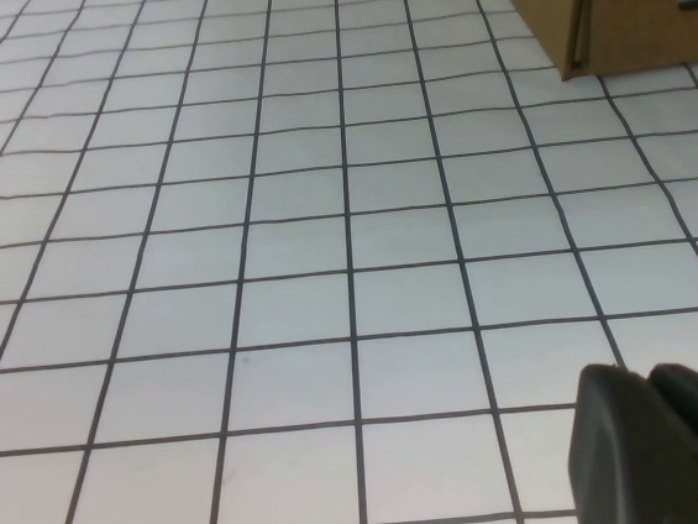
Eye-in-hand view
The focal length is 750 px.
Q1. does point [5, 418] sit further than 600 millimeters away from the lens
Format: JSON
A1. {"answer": false}

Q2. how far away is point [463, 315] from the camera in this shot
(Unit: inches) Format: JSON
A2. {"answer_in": 11.6}

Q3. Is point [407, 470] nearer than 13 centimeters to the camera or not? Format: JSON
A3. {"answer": false}

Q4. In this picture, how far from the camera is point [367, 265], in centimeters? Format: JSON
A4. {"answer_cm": 32.1}

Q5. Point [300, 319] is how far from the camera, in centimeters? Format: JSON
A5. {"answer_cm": 30.0}

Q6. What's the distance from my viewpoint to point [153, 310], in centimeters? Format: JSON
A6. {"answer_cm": 31.1}

